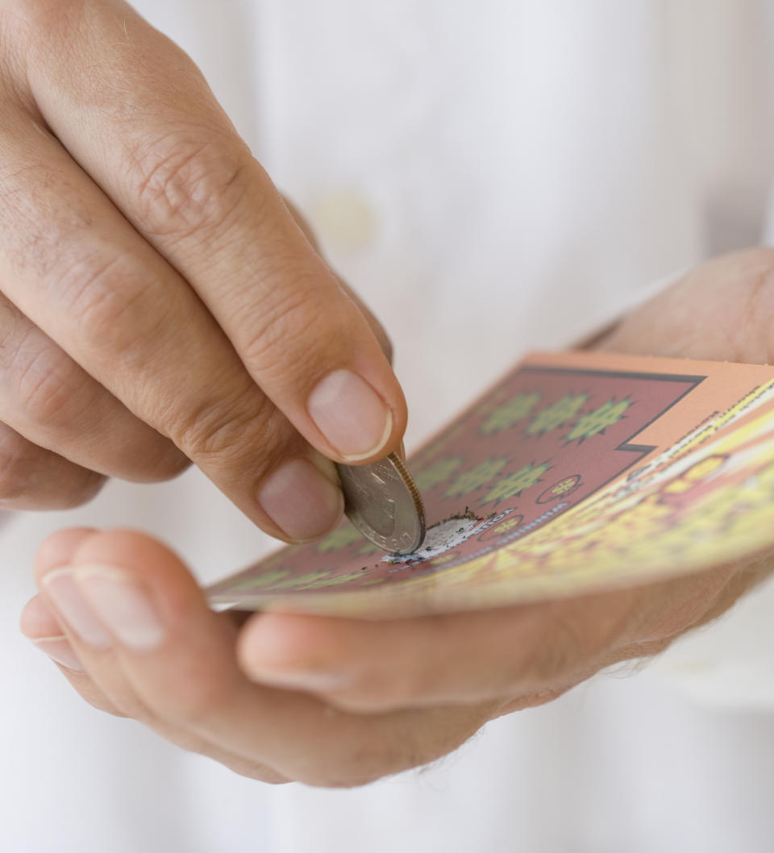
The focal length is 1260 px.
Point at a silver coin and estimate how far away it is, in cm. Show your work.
Pixel: (384, 504)
Edges: (359, 465), (414, 550)
Size in the image = √((414 - 359)² + (550 - 465)²) = 101 px
Real size ≈ 1.7 cm
Distance = focal length · real size / size in the image = 1260 · 1.7 / 101 = 21.2 cm
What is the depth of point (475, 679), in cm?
16.4
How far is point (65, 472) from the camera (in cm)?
23.7
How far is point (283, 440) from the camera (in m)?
0.210
